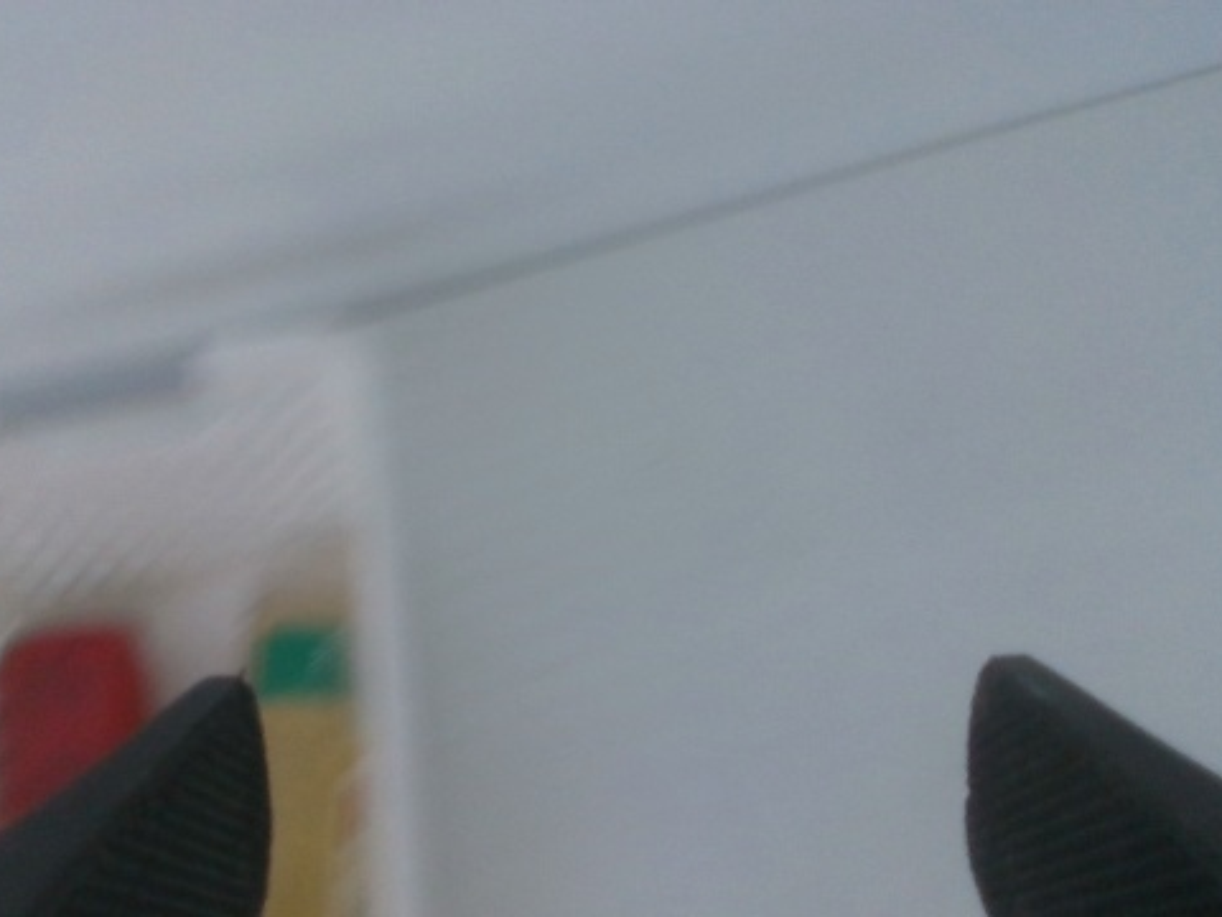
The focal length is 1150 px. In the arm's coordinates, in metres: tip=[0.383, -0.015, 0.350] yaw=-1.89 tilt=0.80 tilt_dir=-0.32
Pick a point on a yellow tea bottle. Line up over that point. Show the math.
Yellow tea bottle: pixel (304, 762)
Spot straight below the gripper: below the picture
Offset right in the picture ≈ -0.112 m
Offset up in the picture ≈ 0.063 m
Picture right, in the arm's axes = (cos(yaw), sin(yaw)) = (cos(-1.89), sin(-1.89)) = (-0.314, -0.949)
Picture up, in the arm's axes = (-sin(yaw), cos(yaw)) = (0.949, -0.314)
Move = offset right · picture right + offset up · picture up = -0.112 · (-0.314, -0.949) + 0.063 · (0.949, -0.314) = (0.095, 0.087) m
New position = tip + move = (0.383, -0.015) + (0.095, 0.087) = (0.478, 0.072) m
Length of the move = √(0.095² + 0.087²) = 0.129 m
Lined up before the move (within 0.02 m)? 0.129 ≥ 0.02, so no
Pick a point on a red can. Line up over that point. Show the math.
Red can: pixel (64, 714)
Spot straight below the gripper: below the picture
Offset right in the picture ≈ -0.198 m
Offset up in the picture ≈ 0.080 m
Picture right, in the arm's axes = (cos(yaw), sin(yaw)) = (cos(-1.89), sin(-1.89)) = (-0.314, -0.949)
Picture up, in the arm's axes = (-sin(yaw), cos(yaw)) = (0.949, -0.314)
Move = offset right · picture right + offset up · picture up = -0.198 · (-0.314, -0.949) + 0.080 · (0.949, -0.314) = (0.138, 0.163) m
New position = tip + move = (0.383, -0.015) + (0.138, 0.163) = (0.521, 0.148) m
Length of the move = √(0.138² + 0.163²) = 0.214 m
Lined up before the move (within 0.02 m)? 0.214 ≥ 0.02, so no
